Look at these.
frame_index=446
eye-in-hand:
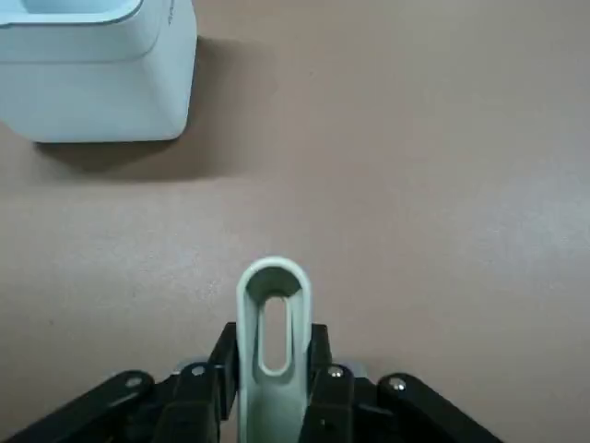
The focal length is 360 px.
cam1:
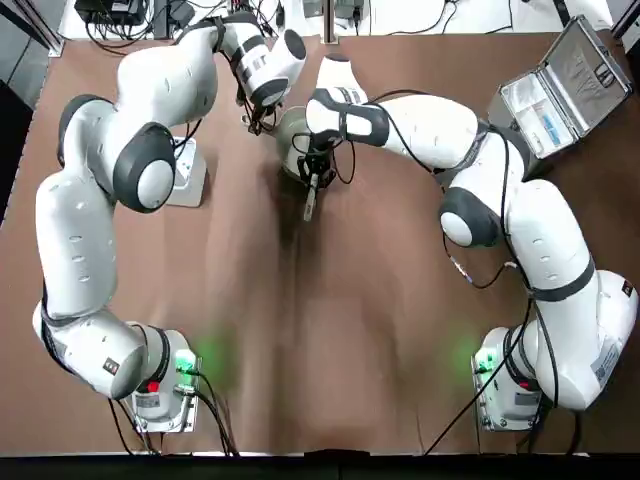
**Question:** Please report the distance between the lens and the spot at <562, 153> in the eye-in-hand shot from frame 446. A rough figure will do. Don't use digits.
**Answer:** Thirty-one centimetres

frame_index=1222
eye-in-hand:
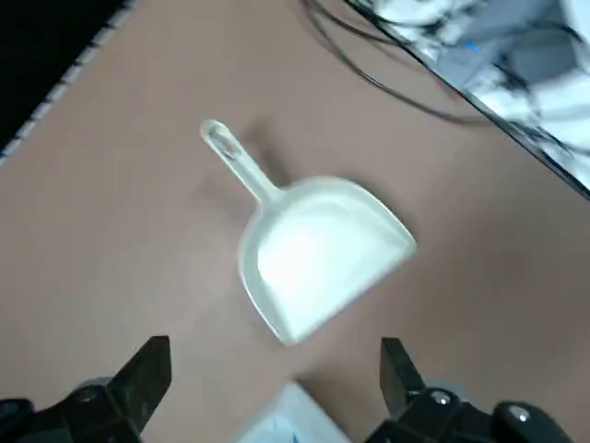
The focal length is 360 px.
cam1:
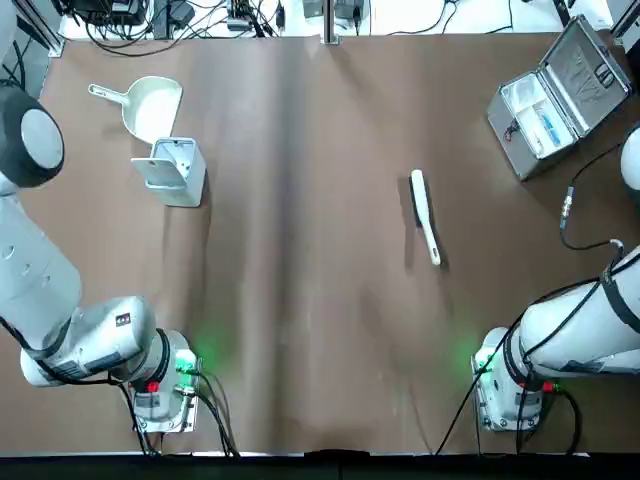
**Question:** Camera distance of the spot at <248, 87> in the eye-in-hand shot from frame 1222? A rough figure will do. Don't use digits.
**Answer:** Fifty-five centimetres

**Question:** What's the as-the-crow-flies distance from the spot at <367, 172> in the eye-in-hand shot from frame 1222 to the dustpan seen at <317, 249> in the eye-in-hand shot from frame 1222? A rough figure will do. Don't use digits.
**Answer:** Thirteen centimetres

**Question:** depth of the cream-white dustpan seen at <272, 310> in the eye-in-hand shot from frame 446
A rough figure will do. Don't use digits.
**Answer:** Twenty-five centimetres

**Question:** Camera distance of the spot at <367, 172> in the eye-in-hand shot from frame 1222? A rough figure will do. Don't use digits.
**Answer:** Fifty-two centimetres

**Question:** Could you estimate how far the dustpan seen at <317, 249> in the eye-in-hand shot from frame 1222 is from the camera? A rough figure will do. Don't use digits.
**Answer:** Fifty-two centimetres

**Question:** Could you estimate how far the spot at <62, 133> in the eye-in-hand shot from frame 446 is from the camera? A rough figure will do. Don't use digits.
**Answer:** Twenty-eight centimetres

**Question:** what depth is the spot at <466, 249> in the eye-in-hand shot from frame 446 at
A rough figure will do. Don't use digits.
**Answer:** Twenty-seven centimetres

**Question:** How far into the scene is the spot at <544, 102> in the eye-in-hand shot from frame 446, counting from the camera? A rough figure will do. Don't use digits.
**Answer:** Thirty-three centimetres

